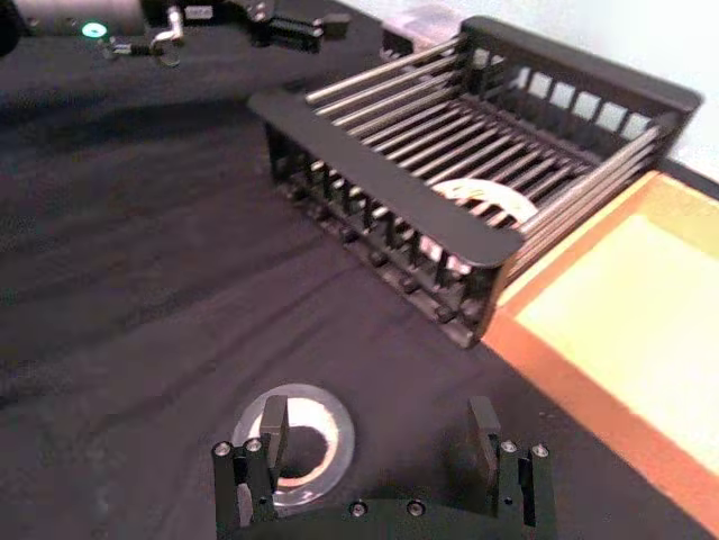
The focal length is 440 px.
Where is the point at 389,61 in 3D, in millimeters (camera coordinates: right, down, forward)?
(34, -269, 551)

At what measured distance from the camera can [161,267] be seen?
0.324m

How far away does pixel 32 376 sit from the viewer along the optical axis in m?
0.265

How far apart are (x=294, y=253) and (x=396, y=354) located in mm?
113

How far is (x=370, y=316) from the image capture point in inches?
11.59

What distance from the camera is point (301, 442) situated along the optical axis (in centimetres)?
23.9

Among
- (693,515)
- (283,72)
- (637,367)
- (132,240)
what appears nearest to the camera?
(693,515)

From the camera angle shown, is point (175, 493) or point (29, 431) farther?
point (29, 431)

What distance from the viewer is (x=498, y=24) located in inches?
16.03

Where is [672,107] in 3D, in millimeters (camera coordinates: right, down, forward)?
(221, -121, 313)

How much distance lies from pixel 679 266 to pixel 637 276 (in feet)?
0.122

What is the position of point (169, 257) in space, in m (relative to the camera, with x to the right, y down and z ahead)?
(-0.145, -0.015, 0.331)

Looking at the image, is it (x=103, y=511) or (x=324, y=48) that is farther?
(x=324, y=48)

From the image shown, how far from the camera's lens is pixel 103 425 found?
245mm

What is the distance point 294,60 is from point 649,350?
50.5cm

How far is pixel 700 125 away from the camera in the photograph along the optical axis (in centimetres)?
39.1

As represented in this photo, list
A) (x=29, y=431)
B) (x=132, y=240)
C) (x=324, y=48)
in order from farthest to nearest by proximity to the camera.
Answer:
(x=324, y=48)
(x=132, y=240)
(x=29, y=431)

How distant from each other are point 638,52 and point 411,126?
0.216 meters

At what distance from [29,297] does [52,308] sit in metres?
0.022

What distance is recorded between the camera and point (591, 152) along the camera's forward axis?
1.273 ft

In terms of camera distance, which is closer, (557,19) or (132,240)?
(132,240)

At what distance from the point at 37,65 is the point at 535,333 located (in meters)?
0.656

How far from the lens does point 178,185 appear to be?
0.389 metres
